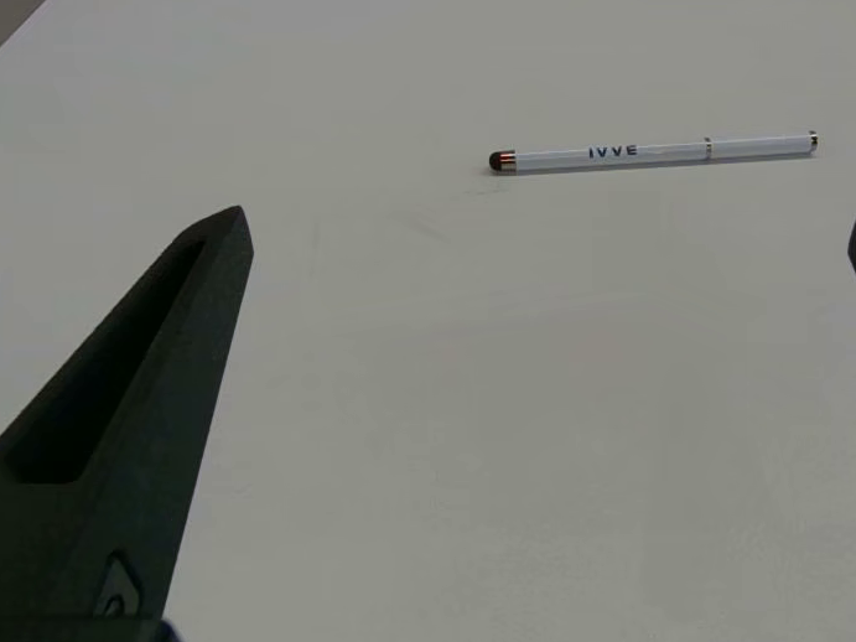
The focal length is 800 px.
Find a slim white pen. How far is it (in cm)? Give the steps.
Position in the image: (783, 145)
Edges: (489, 162), (818, 142)
Size in the image = √((818 - 489)² + (162 - 142)²) = 330 px
Real size ≈ 14.2 cm
Depth = focal length · real size / size in the image = 800 · 14.2 / 330 = 34.4 cm
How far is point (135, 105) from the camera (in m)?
0.403
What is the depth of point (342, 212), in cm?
32.8
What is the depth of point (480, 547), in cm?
21.3
